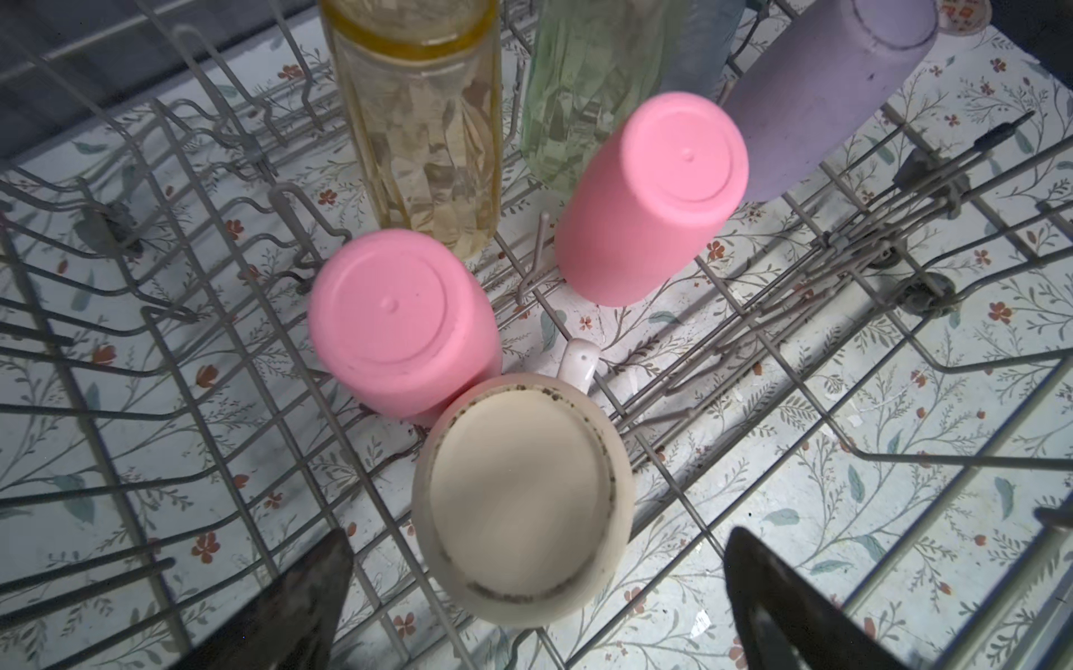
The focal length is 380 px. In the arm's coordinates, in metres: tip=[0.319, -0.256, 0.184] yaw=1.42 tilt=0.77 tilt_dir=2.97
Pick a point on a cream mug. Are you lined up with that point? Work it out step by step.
Cream mug: pixel (523, 480)
Spot straight below the gripper: (531, 529)
Offset right in the image ≈ -0.002 m
Offset up in the image ≈ 0.014 m
Image right, in the arm's axes = (cos(yaw), sin(yaw)) = (cos(1.42), sin(1.42)) = (0.150, 0.989)
Image up, in the arm's axes = (-sin(yaw), cos(yaw)) = (-0.989, 0.150)
Move = offset right × image right + offset up × image up = -0.002 × (0.150, 0.989) + 0.014 × (-0.989, 0.150) = (-0.014, 0.000) m
Target = tip + move = (0.319, -0.256) + (-0.014, 0.000) = (0.305, -0.256) m
Length of the move = √((-0.014)² + 0.000²) = 0.014 m
Lined up (within 0.02 m)? 0.014 < 0.02, so yes
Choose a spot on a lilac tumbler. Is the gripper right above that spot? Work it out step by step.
Lilac tumbler: pixel (847, 52)
Spot straight below the gripper: (531, 529)
Offset right in the image ≈ 0.153 m
Offset up in the image ≈ 0.195 m
Image right, in the arm's axes = (cos(yaw), sin(yaw)) = (cos(1.42), sin(1.42)) = (0.150, 0.989)
Image up, in the arm's axes = (-sin(yaw), cos(yaw)) = (-0.989, 0.150)
Move = offset right × image right + offset up × image up = 0.153 × (0.150, 0.989) + 0.195 × (-0.989, 0.150) = (-0.170, 0.181) m
Target = tip + move = (0.319, -0.256) + (-0.170, 0.181) = (0.149, -0.075) m
Length of the move = √((-0.170)² + 0.181²) = 0.248 m
Lined up (within 0.02 m)? 0.248 ≥ 0.02, so no
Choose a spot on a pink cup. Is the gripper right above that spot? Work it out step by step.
Pink cup: pixel (661, 189)
Spot straight below the gripper: (531, 529)
Offset right in the image ≈ 0.055 m
Offset up in the image ≈ 0.121 m
Image right, in the arm's axes = (cos(yaw), sin(yaw)) = (cos(1.42), sin(1.42)) = (0.150, 0.989)
Image up, in the arm's axes = (-sin(yaw), cos(yaw)) = (-0.989, 0.150)
Move = offset right × image right + offset up × image up = 0.055 × (0.150, 0.989) + 0.121 × (-0.989, 0.150) = (-0.111, 0.073) m
Target = tip + move = (0.319, -0.256) + (-0.111, 0.073) = (0.208, -0.183) m
Length of the move = √((-0.111)² + 0.073²) = 0.133 m
Lined up (within 0.02 m)? 0.133 ≥ 0.02, so no
